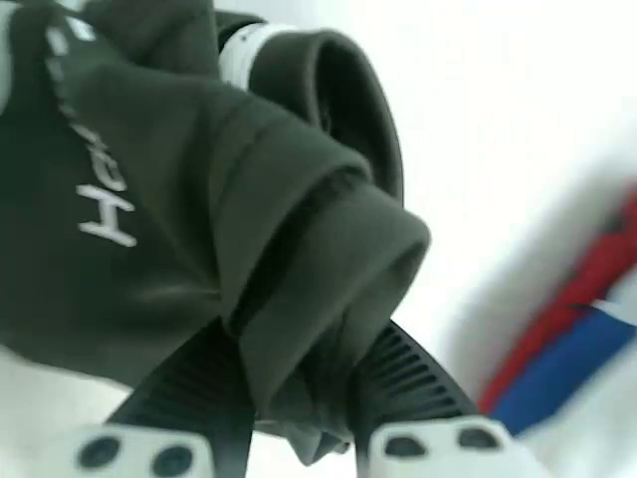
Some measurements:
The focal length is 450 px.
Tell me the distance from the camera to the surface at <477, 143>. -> 6.0 in.
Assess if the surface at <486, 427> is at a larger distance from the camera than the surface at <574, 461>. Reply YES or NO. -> NO.
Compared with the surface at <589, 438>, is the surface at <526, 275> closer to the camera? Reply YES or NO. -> NO.
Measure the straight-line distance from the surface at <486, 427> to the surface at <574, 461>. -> 3.5 in.
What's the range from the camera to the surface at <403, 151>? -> 6.1 in.
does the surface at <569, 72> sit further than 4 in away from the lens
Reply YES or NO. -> YES.
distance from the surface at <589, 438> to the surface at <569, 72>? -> 4.5 in.
